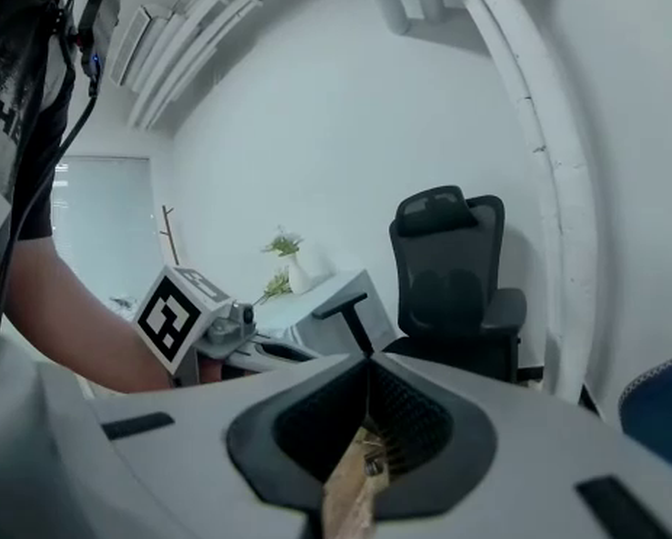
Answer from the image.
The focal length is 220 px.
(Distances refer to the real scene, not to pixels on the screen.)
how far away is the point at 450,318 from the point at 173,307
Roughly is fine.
The real-world distance between the point at 173,307 and the point at 450,318 is approximately 90 centimetres.
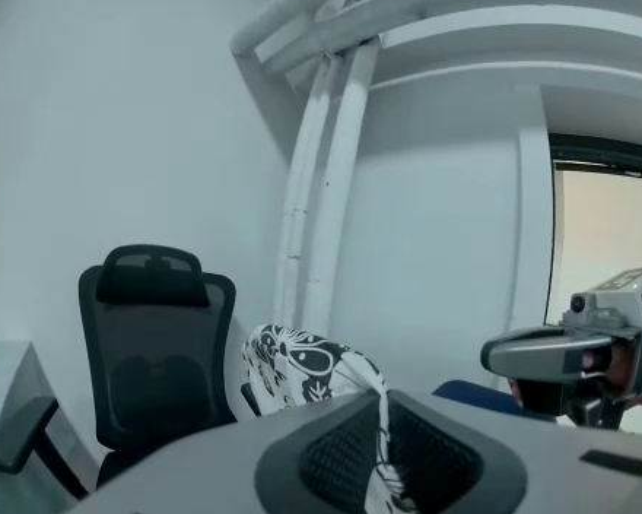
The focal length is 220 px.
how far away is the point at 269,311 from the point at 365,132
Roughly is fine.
The real-world distance between the point at 365,132 and the point at 269,311 is approximately 96 centimetres.
